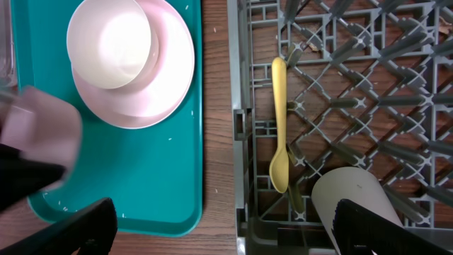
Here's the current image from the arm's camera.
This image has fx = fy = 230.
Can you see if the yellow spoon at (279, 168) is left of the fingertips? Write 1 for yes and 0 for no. 0
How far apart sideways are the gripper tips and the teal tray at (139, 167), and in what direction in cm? left: 13.1 cm
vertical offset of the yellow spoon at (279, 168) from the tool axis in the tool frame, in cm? down: 8.0 cm
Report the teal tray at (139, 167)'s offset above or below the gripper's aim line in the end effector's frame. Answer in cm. down: 13.0 cm
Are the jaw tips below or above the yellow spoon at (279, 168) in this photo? below
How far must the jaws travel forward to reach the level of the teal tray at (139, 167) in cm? 21.8 cm
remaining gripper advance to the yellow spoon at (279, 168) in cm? 14.5 cm
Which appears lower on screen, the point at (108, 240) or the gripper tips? the point at (108, 240)
